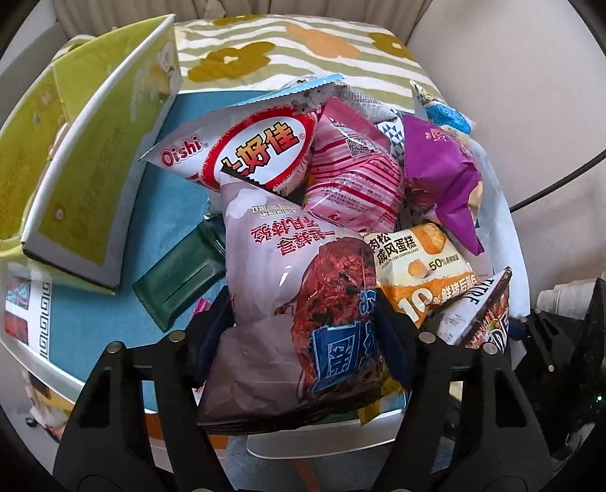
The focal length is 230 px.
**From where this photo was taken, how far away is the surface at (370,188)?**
The surface at (370,188) sits about 14.5 cm away.

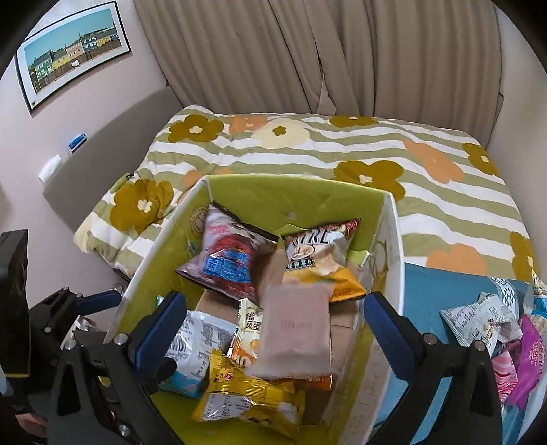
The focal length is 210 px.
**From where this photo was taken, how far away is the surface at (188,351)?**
The surface at (188,351) sits about 18.4 cm away.

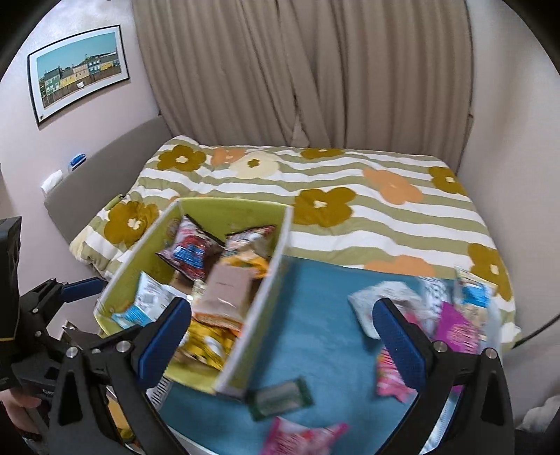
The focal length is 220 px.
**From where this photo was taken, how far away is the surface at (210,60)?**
The surface at (210,60) sits about 100.6 cm away.

